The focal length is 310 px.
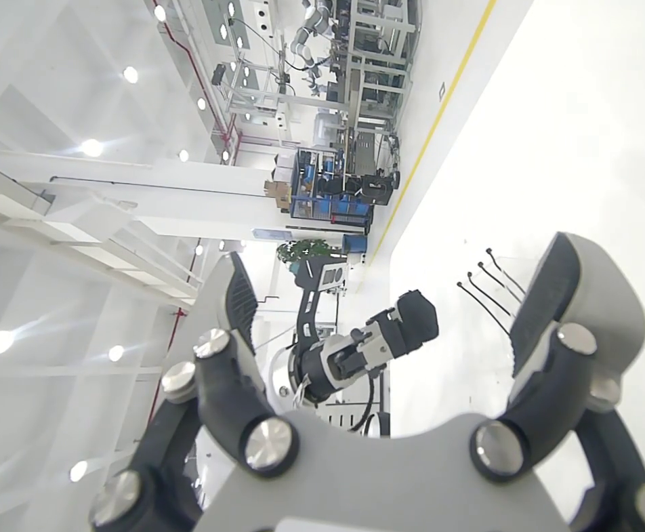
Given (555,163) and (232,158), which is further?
(232,158)

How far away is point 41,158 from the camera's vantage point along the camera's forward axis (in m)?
4.58

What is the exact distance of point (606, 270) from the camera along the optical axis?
2.69 inches

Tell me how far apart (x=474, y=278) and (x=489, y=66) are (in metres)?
1.85

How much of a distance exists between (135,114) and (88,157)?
1.16 meters

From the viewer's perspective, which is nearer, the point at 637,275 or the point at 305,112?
the point at 637,275

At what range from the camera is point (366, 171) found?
4.46m

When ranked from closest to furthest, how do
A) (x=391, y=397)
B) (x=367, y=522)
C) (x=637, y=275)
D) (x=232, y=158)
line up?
(x=367, y=522)
(x=637, y=275)
(x=391, y=397)
(x=232, y=158)

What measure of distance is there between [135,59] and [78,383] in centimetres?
493.2

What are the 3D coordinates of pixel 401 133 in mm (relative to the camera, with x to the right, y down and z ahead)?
(1103, -1850, 3889)

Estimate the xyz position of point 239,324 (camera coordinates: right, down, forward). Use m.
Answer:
(-0.024, 0.017, 0.103)

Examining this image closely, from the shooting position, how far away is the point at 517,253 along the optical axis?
276 millimetres

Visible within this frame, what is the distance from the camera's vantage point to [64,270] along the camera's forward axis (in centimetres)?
535.7

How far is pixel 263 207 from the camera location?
5548mm

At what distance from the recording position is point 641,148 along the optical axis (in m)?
0.15

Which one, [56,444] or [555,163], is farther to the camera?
[56,444]

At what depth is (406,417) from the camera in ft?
2.10

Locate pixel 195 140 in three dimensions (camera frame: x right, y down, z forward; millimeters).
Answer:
(-2445, -2559, 6442)

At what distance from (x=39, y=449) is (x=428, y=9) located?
730.1cm

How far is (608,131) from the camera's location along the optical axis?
0.17 m

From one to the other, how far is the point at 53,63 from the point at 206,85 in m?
2.37

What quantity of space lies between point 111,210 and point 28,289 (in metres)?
1.44

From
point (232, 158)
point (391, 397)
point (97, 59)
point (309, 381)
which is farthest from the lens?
point (232, 158)
